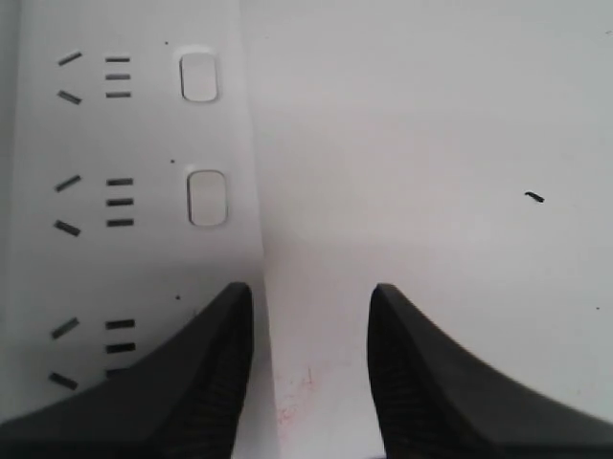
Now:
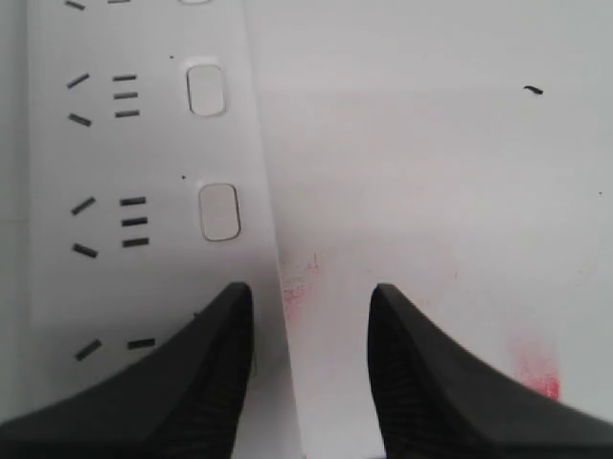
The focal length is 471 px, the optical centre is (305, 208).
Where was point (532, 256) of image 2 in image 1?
[524, 365]
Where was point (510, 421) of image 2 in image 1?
on the gripper
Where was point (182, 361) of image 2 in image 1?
on the gripper
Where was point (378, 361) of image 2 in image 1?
on the gripper
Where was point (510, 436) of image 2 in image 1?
on the gripper
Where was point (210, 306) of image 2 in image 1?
on the gripper
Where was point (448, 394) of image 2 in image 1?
on the gripper
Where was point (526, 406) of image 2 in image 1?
on the gripper
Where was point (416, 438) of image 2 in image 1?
on the gripper
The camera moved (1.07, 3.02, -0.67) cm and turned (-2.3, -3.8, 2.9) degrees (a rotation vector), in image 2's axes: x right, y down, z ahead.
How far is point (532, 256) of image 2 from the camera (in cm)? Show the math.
In image 1: (524, 365)
Lens distortion: small
Corrected for the turn = (524, 365) rotated by (2.3, 3.8, -2.9) degrees = (568, 337)
Shift in y = 337 - 256 = 81 px
Pixels from centre = 337 - 208 = 129 px
Depth = (focal length * move down - pixels from centre * move ahead) / shift = (471 * 3.02 - 129 * (-0.67)) / 81 = (1422.42 - (-86.43)) / 81 = 1508.85 / 81 = 18.6 cm
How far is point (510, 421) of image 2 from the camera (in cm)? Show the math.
In image 1: it moves with the camera, so can't triangulate
Depth by eye ~ 6.1 cm
